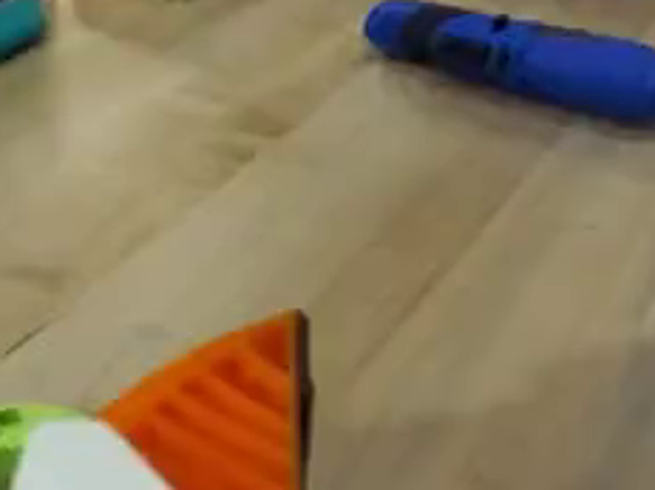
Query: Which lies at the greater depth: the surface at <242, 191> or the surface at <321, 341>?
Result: the surface at <242, 191>
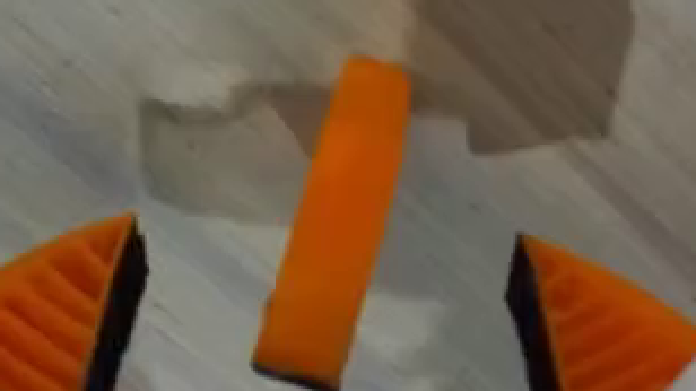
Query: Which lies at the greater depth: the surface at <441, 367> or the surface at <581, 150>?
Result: the surface at <441, 367>
